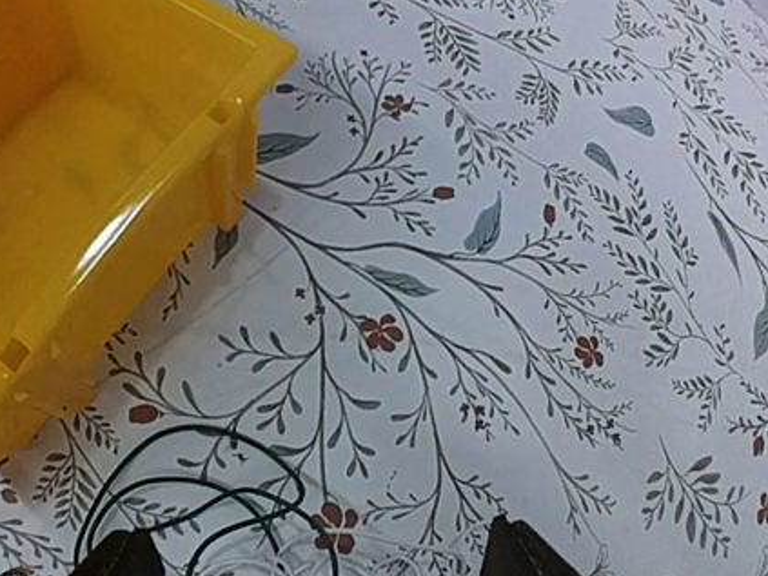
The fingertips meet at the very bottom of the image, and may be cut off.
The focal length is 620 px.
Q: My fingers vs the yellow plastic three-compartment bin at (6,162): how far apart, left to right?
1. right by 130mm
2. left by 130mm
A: 2
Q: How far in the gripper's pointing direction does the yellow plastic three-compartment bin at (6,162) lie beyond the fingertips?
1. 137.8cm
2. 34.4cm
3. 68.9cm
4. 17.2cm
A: 4
